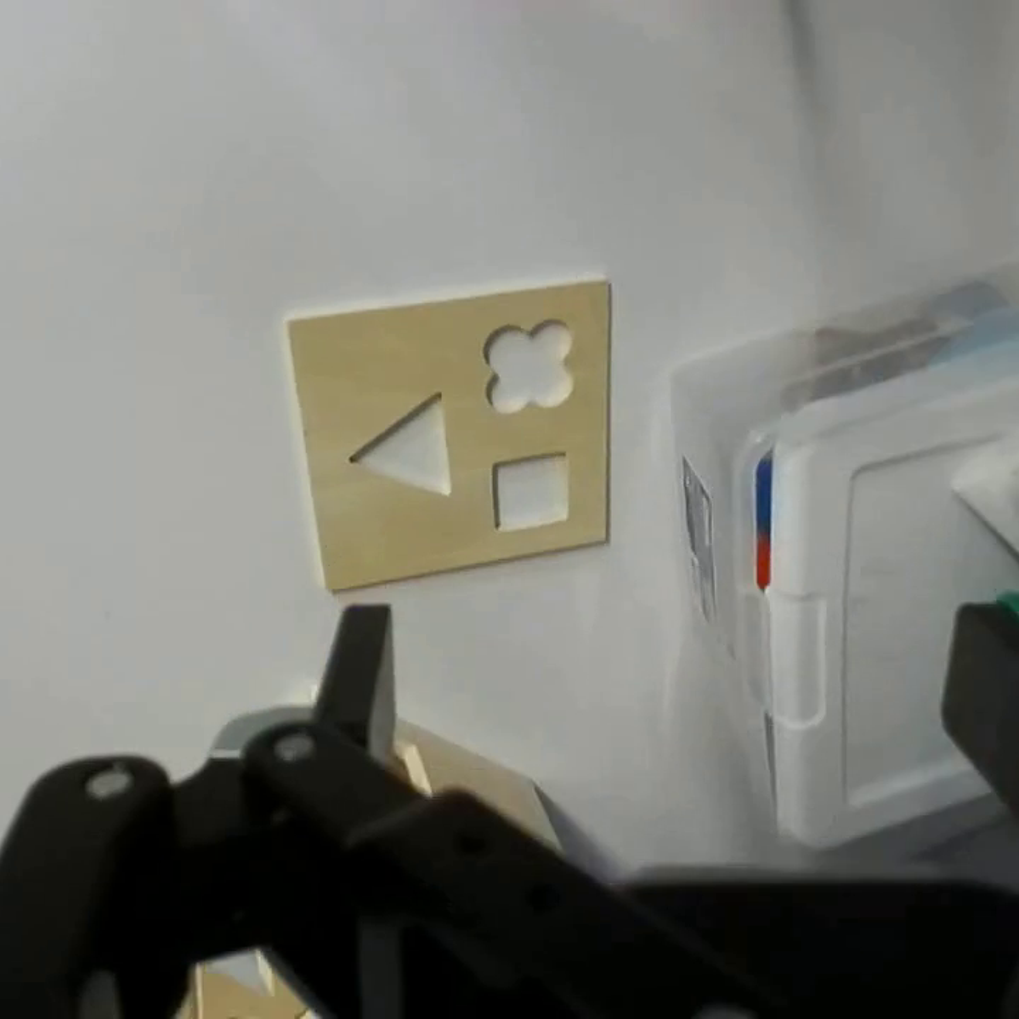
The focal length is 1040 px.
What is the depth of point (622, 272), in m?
0.425
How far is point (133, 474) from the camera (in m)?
0.411
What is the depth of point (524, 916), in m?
0.083
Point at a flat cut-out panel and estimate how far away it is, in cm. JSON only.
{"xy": [467, 440], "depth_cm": 44.1}
